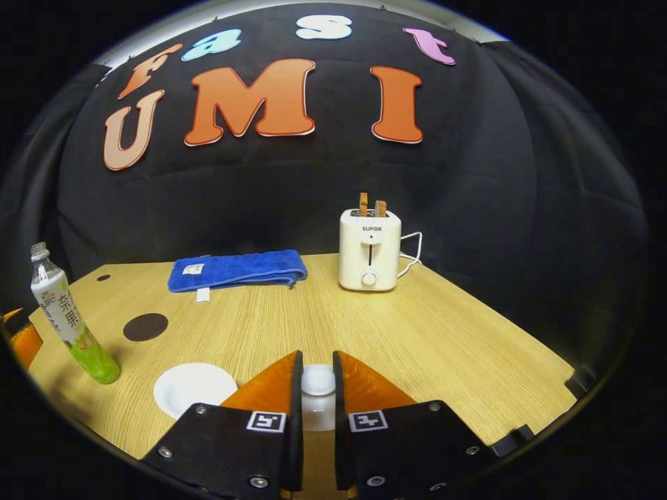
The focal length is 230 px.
range to the point at (338, 131) (centimetres) ... 54.6
camera range to the point at (427, 228) (centimetres) ... 71.9
nearer to lens (the point at (306, 324) / the point at (500, 228)) ... point at (306, 324)
the point at (437, 210) → the point at (338, 131) length (centimetres) ... 43.1
distance camera to the point at (306, 166) (centimetres) ... 57.5
the point at (437, 210) camera depth (centimetres) ... 69.7
